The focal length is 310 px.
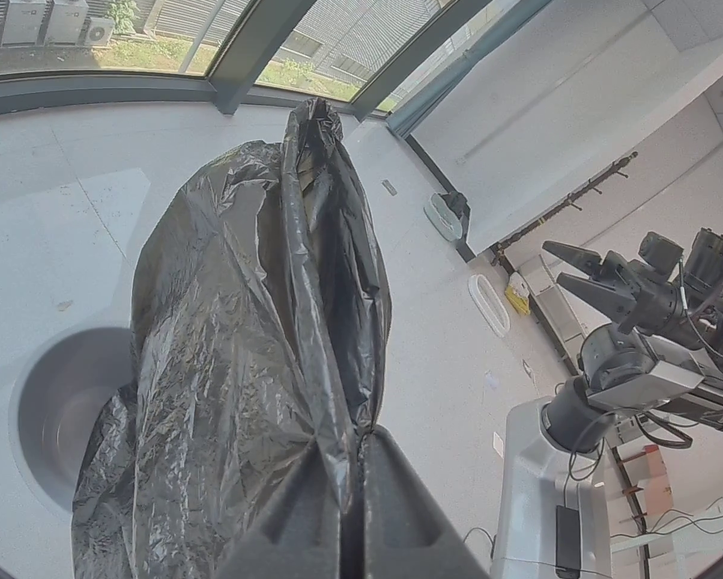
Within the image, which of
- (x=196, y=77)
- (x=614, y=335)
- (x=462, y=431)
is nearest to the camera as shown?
(x=614, y=335)

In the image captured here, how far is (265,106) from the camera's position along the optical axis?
4.220ft

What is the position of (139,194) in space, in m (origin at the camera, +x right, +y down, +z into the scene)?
(-0.537, -0.224, 0.628)

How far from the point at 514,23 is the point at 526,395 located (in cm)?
310.1

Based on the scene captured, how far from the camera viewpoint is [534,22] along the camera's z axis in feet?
6.89

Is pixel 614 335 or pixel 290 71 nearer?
pixel 614 335

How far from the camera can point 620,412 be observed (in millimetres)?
303

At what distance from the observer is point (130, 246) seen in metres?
0.56

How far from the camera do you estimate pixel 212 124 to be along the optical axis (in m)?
0.95

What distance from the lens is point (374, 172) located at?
186.9cm

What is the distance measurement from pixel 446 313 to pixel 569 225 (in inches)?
91.56

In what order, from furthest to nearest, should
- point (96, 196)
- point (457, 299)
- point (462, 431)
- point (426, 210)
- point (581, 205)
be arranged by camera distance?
1. point (581, 205)
2. point (426, 210)
3. point (457, 299)
4. point (462, 431)
5. point (96, 196)

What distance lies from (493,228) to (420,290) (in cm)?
117.8

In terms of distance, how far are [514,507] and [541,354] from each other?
312.5 centimetres

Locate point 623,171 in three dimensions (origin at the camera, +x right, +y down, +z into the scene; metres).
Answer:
(2.637, -1.130, 2.471)

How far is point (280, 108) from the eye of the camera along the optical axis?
1.39 m

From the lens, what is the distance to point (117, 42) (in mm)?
560

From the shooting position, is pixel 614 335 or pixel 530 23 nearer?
pixel 614 335

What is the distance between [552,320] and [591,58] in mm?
2846

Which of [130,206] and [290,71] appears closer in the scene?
[130,206]

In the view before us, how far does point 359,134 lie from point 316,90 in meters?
0.49

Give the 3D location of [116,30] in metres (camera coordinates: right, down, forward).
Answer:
(-0.658, -0.692, 0.528)

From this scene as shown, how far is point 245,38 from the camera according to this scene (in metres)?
0.86
